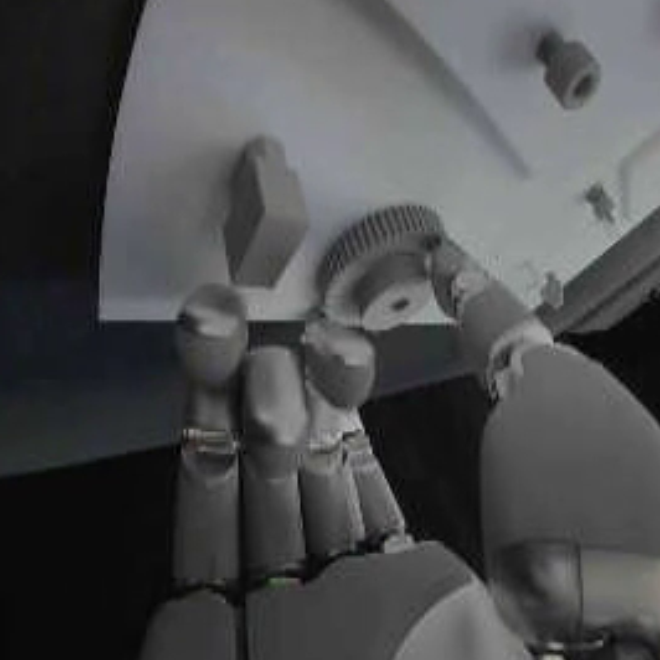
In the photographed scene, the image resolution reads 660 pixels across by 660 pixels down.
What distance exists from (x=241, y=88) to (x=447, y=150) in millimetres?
72

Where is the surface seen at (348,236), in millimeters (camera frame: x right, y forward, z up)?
(7, 127, 29)

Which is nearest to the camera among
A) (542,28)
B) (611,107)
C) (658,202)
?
(542,28)

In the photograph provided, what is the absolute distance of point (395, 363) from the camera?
30.6cm

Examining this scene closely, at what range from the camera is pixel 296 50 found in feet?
0.225

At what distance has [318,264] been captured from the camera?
0.456 ft

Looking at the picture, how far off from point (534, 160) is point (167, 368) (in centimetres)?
18.1

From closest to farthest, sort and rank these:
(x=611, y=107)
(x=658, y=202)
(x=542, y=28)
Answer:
(x=542, y=28)
(x=611, y=107)
(x=658, y=202)

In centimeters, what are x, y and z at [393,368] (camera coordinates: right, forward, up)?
(6.0, 31.1, -2.9)

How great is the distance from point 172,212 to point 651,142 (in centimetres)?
23.9

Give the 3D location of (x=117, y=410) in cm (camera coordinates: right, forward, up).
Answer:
(-12.2, 17.2, -3.4)

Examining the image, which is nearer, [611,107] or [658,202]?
[611,107]

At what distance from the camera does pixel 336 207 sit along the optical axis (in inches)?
4.50

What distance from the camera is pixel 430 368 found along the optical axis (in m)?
0.382

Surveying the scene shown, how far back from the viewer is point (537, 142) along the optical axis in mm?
98

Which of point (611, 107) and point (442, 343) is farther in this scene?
point (442, 343)

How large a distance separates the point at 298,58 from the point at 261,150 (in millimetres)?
20

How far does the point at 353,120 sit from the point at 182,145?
0.046 meters

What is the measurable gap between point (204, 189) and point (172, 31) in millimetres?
39

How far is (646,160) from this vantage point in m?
0.130

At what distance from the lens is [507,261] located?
20.1 cm

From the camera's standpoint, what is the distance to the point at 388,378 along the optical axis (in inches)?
13.22

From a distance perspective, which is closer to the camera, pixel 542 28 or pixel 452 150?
pixel 542 28
